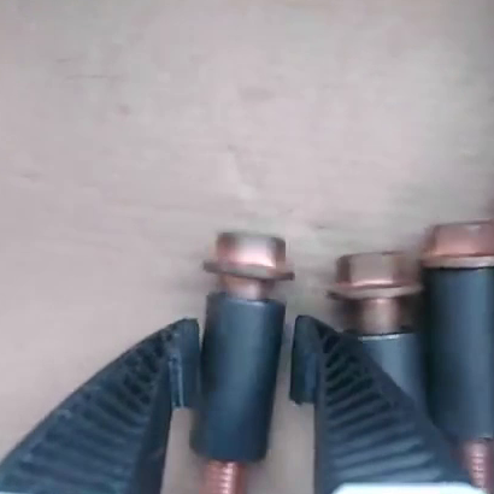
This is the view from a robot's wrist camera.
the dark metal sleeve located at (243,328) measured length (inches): 1.4
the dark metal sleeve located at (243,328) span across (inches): 0.7
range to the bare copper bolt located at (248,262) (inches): 5.0
